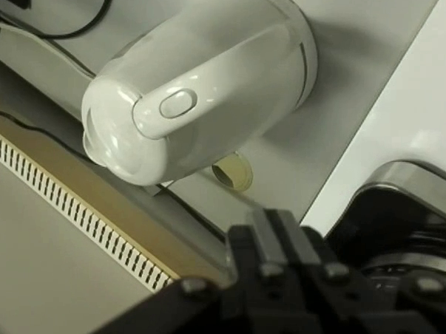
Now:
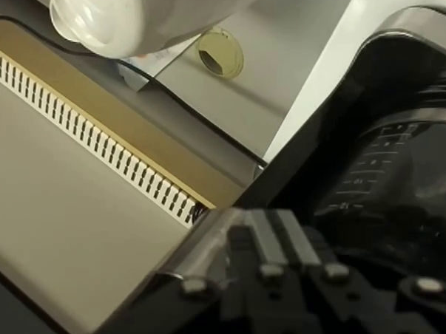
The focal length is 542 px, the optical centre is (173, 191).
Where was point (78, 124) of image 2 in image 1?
[98, 228]
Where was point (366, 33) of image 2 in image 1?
[360, 181]
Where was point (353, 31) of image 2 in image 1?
[350, 174]
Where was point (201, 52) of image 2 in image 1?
[214, 167]
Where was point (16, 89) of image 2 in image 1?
[37, 188]
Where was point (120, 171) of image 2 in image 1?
[135, 273]
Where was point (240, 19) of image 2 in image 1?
[250, 141]
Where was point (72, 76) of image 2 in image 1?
[94, 183]
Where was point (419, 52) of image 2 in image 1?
[404, 203]
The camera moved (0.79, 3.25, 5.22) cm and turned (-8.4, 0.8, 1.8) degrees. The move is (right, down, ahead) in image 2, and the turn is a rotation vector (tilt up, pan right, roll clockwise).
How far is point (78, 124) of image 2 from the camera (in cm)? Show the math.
Same point in image 1: (98, 228)
Lens distortion: small
Without the rotation = (98, 228) rotated by (8.4, -0.8, -1.8) degrees = (90, 151)
Parallax in y = 151 - 124 = 27 px
Pixels from centre = 151 - 191 = -40 px
Depth = (focal length * move down - pixels from centre * move ahead) / parallax = (542 * 3.25 - (-40) * 5.22) / 27 = (1761.5 - (-208.8)) / 27 = 1970.3 / 27 = 73.0 cm
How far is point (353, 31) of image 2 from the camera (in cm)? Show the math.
Same point in image 1: (350, 174)
Lens distortion: small
Without the rotation = (350, 174) rotated by (8.4, -0.8, -1.8) degrees = (343, 88)
Parallax in y = 88 - 31 = 57 px
Pixels from centre = 88 - 191 = -103 px
Depth = (focal length * move down - pixels from centre * move ahead) / parallax = (542 * 3.25 - (-103) * 5.22) / 57 = (1761.5 - (-537.66)) / 57 = 2299.16 / 57 = 40.3 cm
